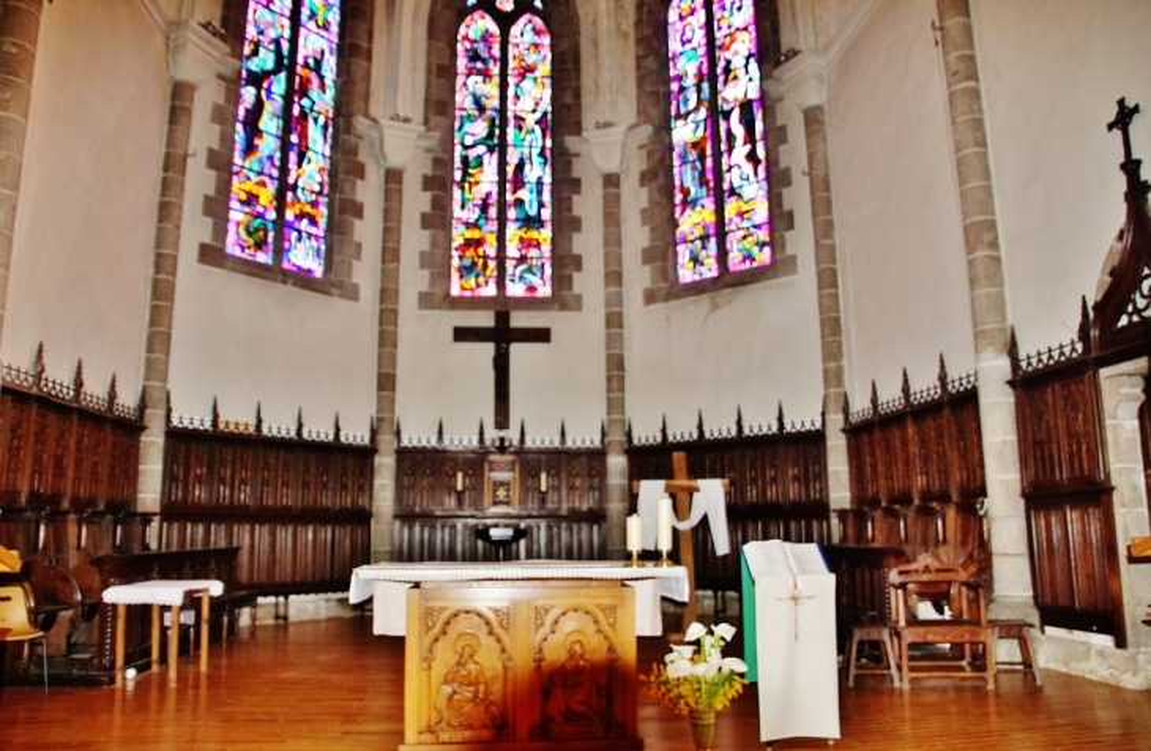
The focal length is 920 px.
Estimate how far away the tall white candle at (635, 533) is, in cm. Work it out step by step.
Opposite edges: (633, 514), (634, 552)
Real span ≈ 25.6 cm
Span in the image = sqrt((634 - 633)^2 + (552 - 514)^2) = 38 px
Depth = focal length * real span / span in the image = 920 * 25.6 / 38 = 619.8 cm
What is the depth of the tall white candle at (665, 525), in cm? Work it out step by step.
Opposite edges: (667, 494), (665, 557)
Real span ≈ 41.9 cm
Span in the image = sqrt((667 - 665)^2 + (557 - 494)^2) = 63 px
Depth = focal length * real span / span in the image = 920 * 41.9 / 63 = 611.9 cm
